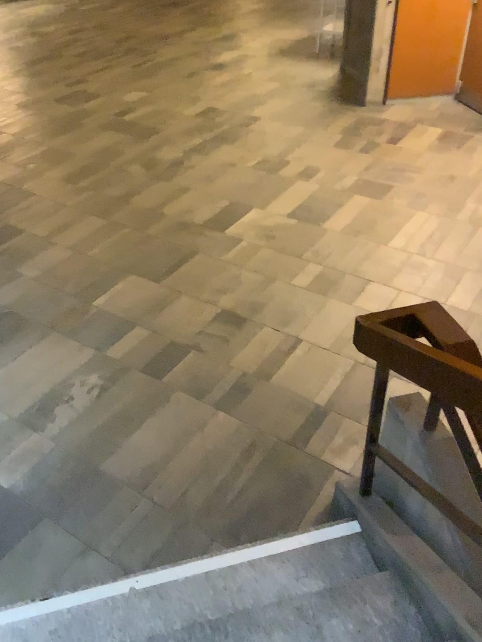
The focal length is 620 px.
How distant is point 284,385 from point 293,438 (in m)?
0.36

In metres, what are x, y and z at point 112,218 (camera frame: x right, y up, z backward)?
(-0.99, 0.78, -4.70)

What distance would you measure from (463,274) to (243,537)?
7.83ft

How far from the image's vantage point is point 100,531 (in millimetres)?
2612

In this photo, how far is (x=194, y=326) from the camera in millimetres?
3682

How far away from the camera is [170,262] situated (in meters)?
4.23

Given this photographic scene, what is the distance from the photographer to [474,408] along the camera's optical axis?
5.25 feet

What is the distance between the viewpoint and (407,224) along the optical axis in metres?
4.57

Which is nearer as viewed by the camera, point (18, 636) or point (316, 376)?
point (18, 636)

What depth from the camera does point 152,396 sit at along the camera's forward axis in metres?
3.24

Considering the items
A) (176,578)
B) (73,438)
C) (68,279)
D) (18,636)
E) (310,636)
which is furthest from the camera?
(68,279)

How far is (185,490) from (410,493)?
973 millimetres

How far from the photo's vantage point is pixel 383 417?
2.45m

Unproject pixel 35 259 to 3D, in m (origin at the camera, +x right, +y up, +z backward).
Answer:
(-1.43, 0.43, -4.27)

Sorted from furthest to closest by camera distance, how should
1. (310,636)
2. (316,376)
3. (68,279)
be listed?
1. (68,279)
2. (316,376)
3. (310,636)

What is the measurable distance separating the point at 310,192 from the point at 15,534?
3.37 m

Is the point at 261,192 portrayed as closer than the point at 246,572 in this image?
No

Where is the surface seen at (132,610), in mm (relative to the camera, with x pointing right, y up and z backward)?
(-381, -1014, -2206)

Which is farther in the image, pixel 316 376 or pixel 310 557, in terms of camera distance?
pixel 316 376

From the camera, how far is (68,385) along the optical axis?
3.29m

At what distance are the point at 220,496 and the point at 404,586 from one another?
91 centimetres

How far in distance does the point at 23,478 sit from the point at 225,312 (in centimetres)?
152

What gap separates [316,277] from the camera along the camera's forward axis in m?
4.06
